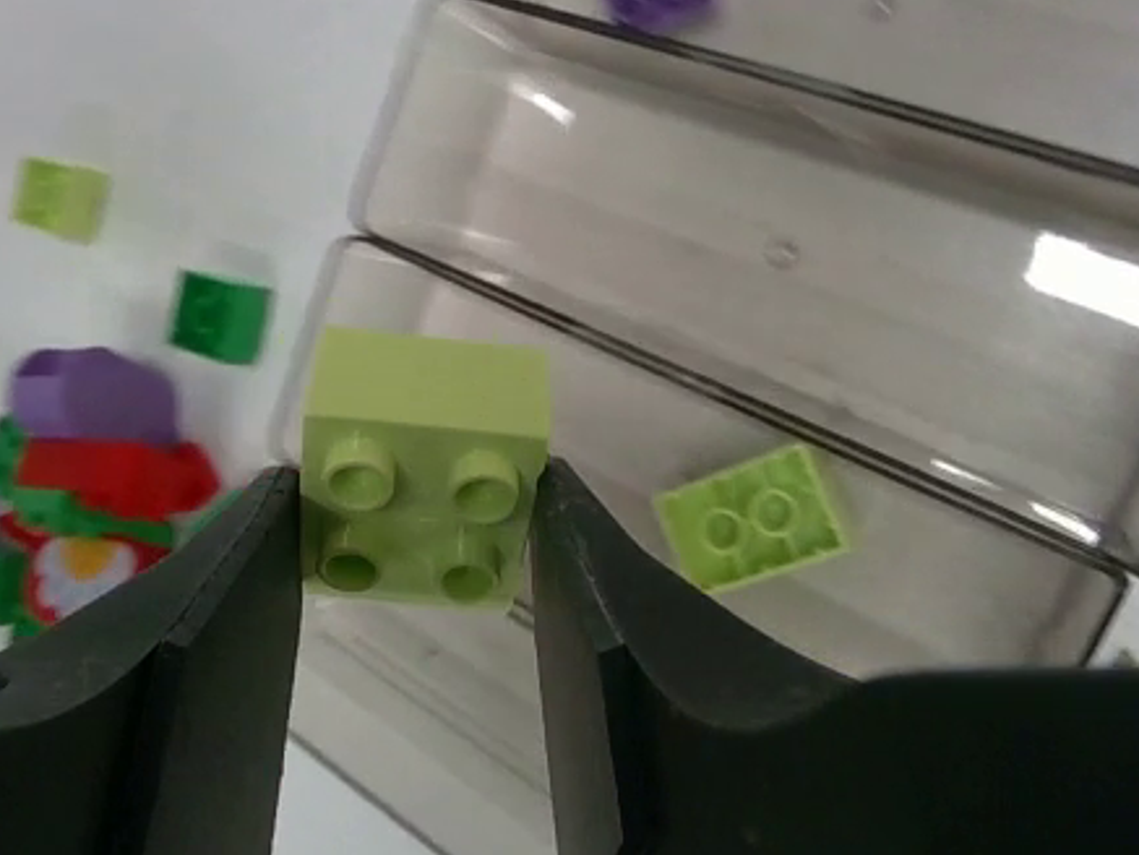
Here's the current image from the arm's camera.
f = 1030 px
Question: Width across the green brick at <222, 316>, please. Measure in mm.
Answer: 38 mm

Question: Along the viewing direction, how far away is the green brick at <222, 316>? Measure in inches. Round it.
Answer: 16 in

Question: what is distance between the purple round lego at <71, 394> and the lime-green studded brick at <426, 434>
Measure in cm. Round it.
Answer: 29 cm

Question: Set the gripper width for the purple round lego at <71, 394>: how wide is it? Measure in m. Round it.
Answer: 0.04 m

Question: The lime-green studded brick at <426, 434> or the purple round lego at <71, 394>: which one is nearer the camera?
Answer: the lime-green studded brick

